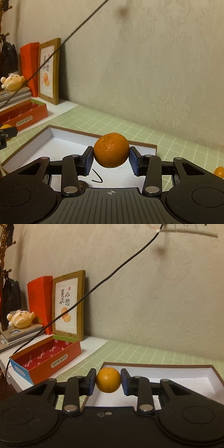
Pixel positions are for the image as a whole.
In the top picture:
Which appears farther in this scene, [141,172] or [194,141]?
[194,141]

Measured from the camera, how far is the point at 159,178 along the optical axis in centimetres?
6.6

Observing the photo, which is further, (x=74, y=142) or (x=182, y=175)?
(x=74, y=142)

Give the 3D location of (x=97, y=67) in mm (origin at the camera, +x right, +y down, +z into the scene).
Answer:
(-59, -182, 545)

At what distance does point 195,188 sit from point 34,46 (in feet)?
3.15

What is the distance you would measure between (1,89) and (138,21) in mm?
1311

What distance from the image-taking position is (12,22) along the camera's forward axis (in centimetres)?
106.5

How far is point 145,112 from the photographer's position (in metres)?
0.48

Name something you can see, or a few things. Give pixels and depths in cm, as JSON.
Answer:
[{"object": "small orange fruit", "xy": [219, 171], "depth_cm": 22.8}]

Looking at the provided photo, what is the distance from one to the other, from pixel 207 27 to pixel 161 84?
23.3 centimetres

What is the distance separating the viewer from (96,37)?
1.616 feet

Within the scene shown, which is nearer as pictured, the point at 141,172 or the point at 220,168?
the point at 141,172

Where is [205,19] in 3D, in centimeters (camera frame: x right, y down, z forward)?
(25.0, -25.2, 24.6)

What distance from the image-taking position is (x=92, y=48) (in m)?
0.53

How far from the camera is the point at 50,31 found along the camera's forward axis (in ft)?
2.17

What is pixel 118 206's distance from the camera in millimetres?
47

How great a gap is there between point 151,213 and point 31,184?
2.23 inches

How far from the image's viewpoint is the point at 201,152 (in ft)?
1.07
